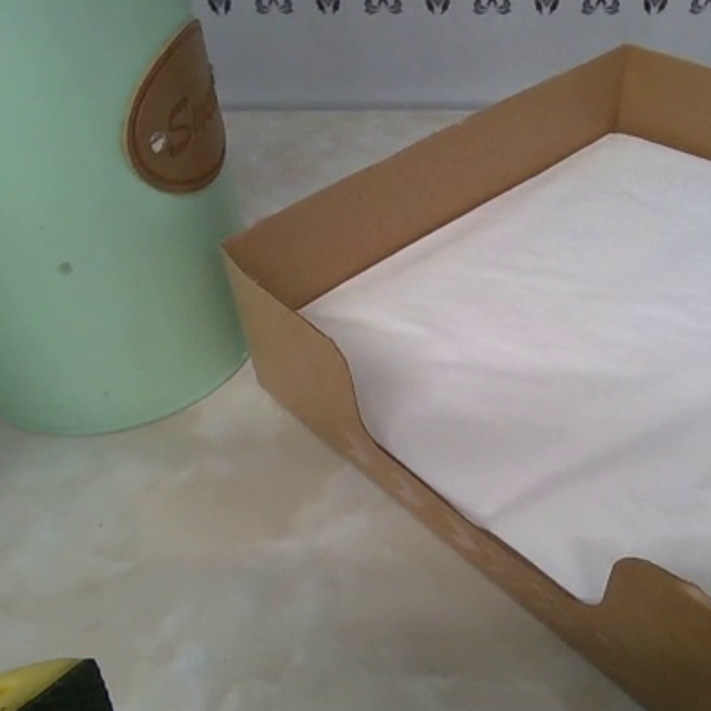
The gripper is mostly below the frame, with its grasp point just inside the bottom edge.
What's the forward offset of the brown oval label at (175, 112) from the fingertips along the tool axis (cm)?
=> approximately 13.7 cm
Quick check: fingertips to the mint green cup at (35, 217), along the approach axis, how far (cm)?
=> approximately 11.3 cm
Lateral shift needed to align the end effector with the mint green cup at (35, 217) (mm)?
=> left 104 mm
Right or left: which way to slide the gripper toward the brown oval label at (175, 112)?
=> left
